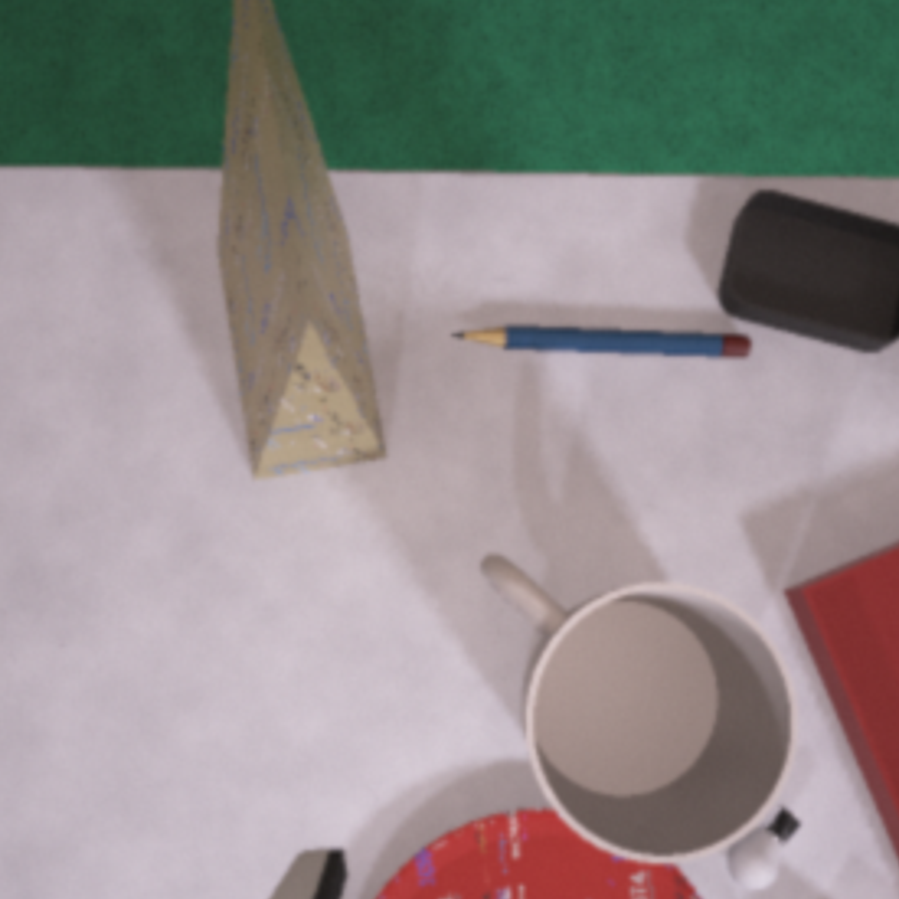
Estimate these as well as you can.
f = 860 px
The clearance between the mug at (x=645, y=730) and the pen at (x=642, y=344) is 9.3 centimeters.
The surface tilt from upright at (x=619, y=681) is 90 deg.
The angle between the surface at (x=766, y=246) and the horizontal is 0 deg.
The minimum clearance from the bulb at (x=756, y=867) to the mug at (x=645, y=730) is 2.9 centimeters.
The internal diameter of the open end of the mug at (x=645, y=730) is 8.4 centimeters.
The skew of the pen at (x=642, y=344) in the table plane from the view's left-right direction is 2 deg.
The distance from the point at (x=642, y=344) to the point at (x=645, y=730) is 15.9 centimeters.
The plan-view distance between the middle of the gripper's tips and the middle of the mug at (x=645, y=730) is 3.6 centimeters.
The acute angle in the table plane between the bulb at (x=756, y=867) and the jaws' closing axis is 46 deg.
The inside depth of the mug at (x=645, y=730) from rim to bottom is 7.5 centimeters.
